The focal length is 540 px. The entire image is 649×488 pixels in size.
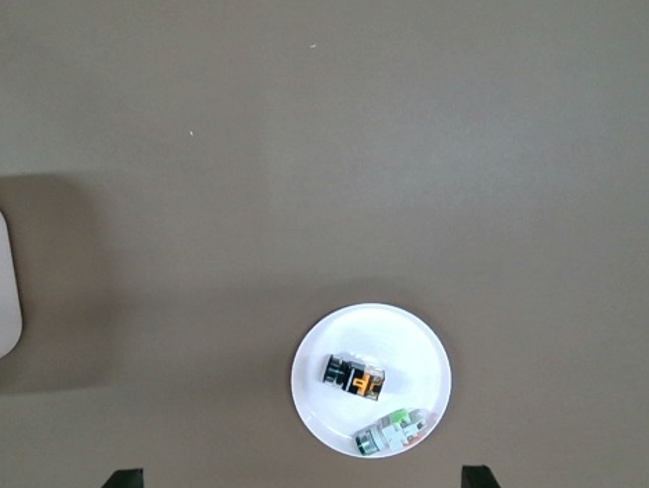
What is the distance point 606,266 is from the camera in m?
0.604

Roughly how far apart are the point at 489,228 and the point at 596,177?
0.131 m

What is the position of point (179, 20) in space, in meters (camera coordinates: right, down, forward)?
(-0.159, -0.246, 0.614)

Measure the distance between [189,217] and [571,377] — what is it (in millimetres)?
483

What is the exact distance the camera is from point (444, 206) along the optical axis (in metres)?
0.610

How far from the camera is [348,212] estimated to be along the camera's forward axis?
61.7cm

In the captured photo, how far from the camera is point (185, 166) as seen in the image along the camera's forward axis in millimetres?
623

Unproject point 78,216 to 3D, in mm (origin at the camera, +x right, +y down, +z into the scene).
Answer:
(-286, -32, 634)

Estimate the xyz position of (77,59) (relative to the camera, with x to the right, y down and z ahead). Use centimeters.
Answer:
(-27.7, -20.7, 62.2)

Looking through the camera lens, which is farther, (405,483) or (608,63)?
(405,483)

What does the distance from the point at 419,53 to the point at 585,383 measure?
42.4cm

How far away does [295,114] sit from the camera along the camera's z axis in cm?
61.3

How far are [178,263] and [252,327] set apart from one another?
11.3cm

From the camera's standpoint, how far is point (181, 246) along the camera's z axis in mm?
630

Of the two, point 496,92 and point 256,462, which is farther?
point 256,462

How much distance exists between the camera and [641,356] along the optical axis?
0.607 m

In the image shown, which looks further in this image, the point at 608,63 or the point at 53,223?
the point at 53,223

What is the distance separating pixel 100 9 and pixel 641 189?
2.087 ft

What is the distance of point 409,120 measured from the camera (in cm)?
60.7

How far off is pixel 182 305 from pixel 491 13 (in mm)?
476

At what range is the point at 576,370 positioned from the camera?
24.12 inches
